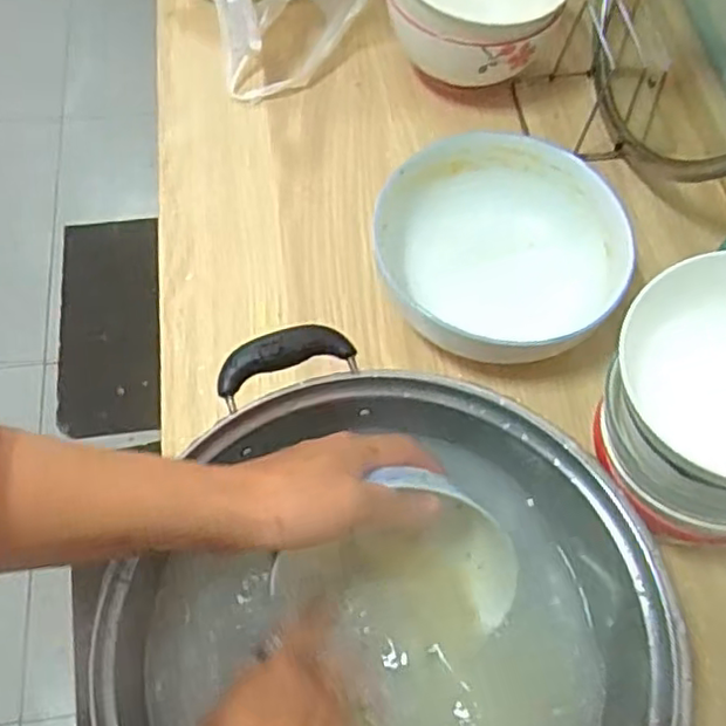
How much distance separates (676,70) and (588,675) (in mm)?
532

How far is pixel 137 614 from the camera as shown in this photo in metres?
0.391

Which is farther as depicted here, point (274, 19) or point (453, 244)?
point (274, 19)

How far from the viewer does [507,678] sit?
1.269 feet

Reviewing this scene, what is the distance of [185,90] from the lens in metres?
0.664

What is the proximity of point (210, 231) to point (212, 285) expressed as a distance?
49mm

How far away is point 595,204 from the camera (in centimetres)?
56.8

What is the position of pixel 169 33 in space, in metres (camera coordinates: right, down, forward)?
(-0.181, -0.307, 0.698)

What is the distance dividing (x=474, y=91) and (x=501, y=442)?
0.369 meters

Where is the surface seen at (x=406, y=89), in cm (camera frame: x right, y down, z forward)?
(3.9, -24.5, 67.2)

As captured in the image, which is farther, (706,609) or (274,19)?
(274,19)

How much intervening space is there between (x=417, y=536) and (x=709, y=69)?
1.670 ft

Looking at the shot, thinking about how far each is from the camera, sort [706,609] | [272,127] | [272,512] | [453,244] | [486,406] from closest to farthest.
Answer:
1. [272,512]
2. [486,406]
3. [706,609]
4. [453,244]
5. [272,127]

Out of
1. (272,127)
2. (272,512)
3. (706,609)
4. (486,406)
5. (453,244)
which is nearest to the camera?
(272,512)

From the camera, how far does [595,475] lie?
1.304ft

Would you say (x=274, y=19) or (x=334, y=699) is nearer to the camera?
(x=334, y=699)

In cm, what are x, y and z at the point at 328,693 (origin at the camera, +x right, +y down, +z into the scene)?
(-1.6, 15.5, 35.1)

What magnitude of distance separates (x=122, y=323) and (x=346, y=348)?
1051 mm

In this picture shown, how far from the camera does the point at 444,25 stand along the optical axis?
0.590 metres

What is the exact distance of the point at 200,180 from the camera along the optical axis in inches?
24.38

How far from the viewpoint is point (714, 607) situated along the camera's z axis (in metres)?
0.482

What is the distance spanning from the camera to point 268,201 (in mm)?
621

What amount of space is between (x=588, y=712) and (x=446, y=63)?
488 millimetres
